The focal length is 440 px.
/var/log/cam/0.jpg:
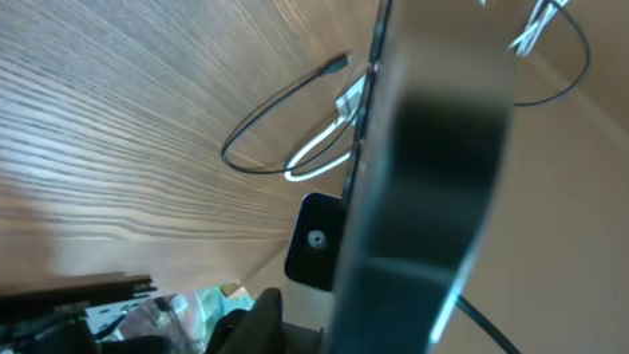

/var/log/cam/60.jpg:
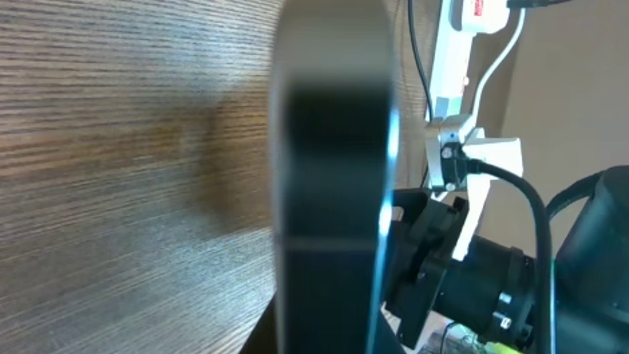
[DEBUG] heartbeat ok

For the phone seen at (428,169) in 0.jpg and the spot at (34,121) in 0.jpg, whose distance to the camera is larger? spot at (34,121) in 0.jpg
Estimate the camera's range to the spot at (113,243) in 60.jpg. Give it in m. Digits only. 0.194
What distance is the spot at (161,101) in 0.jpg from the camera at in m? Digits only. 0.312
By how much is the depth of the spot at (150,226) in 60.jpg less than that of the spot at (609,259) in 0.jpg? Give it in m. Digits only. 0.549
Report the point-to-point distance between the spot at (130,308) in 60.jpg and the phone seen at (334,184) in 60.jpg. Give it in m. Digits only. 0.197
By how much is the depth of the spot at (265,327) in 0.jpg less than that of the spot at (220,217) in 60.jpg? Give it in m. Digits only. 0.171
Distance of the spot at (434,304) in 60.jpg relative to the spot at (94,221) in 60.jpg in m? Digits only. 0.192
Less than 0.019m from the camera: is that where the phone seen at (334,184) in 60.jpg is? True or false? False.
